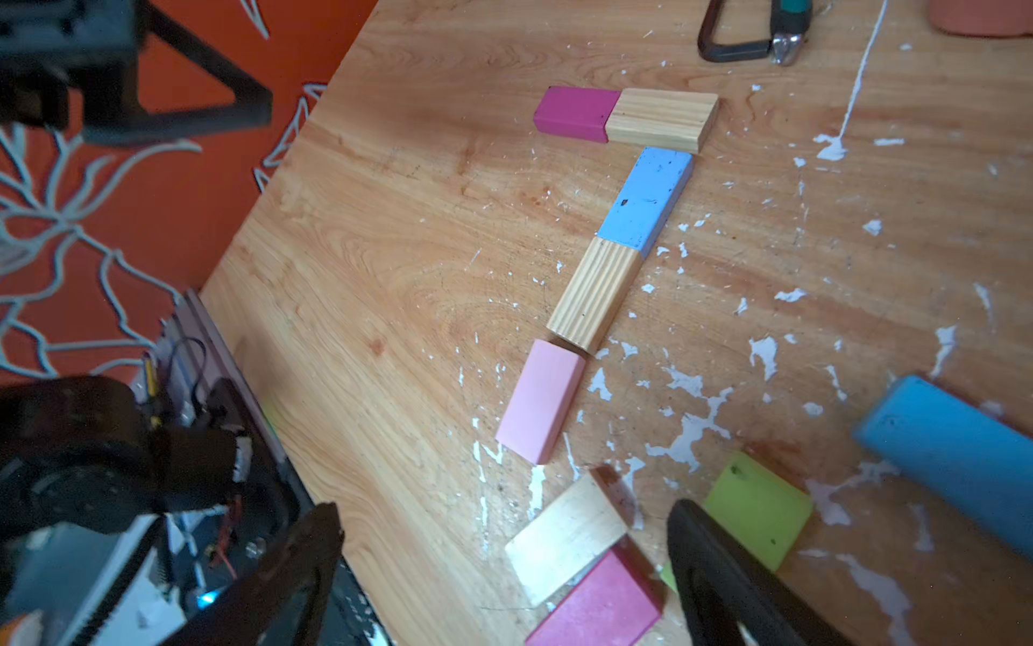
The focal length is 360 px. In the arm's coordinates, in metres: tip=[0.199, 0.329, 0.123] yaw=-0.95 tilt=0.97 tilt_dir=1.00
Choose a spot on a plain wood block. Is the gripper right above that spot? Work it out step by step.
Plain wood block: at (579, 526)
Where the gripper would land: (602, 506)
Error right in the picture ≈ -0.013 m
Error up in the picture ≈ -0.008 m
Picture right, in the arm's axes = (cos(yaw), sin(yaw)) = (cos(-0.95), sin(-0.95)) = (0.582, -0.813)
Picture up, in the arm's axes = (-sin(yaw), cos(yaw)) = (0.813, 0.582)
Move = error right · picture right + error up · picture up = -0.013 · (0.582, -0.813) + (-0.008) · (0.813, 0.582) = (-0.014, 0.006) m
Goal = tip + move = (0.199, 0.329) + (-0.014, 0.006) = (0.185, 0.335) m
Length of the move = √((-0.014)² + 0.006²) = 0.015 m
Lined up (within 0.02 m)? 0.015 < 0.02, so yes
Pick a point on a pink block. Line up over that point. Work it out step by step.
Pink block: at (550, 378)
Where the gripper would land: (602, 506)
Error right in the picture ≈ -0.024 m
Error up in the picture ≈ 0.060 m
Picture right, in the arm's axes = (cos(yaw), sin(yaw)) = (cos(-0.95), sin(-0.95)) = (0.582, -0.813)
Picture up, in the arm's axes = (-sin(yaw), cos(yaw)) = (0.813, 0.582)
Move = error right · picture right + error up · picture up = -0.024 · (0.582, -0.813) + 0.060 · (0.813, 0.582) = (0.035, 0.054) m
Goal = tip + move = (0.199, 0.329) + (0.035, 0.054) = (0.234, 0.383) m
Length of the move = √(0.035² + 0.054²) = 0.064 m
Lined up before the move (within 0.02 m)? 0.064 ≥ 0.02, so no
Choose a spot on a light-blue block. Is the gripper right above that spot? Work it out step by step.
Light-blue block: at (662, 171)
Where the gripper would land: (602, 506)
Error right in the picture ≈ 0.051 m
Error up in the picture ≈ 0.166 m
Picture right, in the arm's axes = (cos(yaw), sin(yaw)) = (cos(-0.95), sin(-0.95)) = (0.582, -0.813)
Picture up, in the arm's axes = (-sin(yaw), cos(yaw)) = (0.813, 0.582)
Move = error right · picture right + error up · picture up = 0.051 · (0.582, -0.813) + 0.166 · (0.813, 0.582) = (0.165, 0.055) m
Goal = tip + move = (0.199, 0.329) + (0.165, 0.055) = (0.364, 0.384) m
Length of the move = √(0.165² + 0.055²) = 0.174 m
Lined up (within 0.02 m)? 0.174 ≥ 0.02, so no
